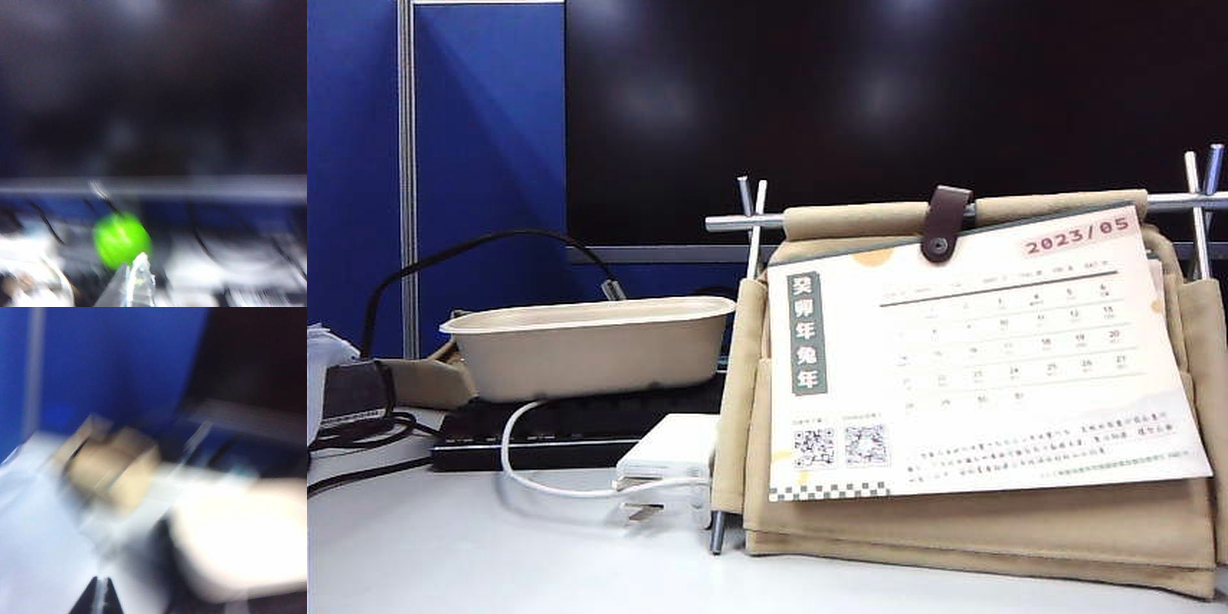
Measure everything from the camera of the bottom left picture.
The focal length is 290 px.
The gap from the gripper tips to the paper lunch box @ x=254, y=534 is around 9.9 inches.
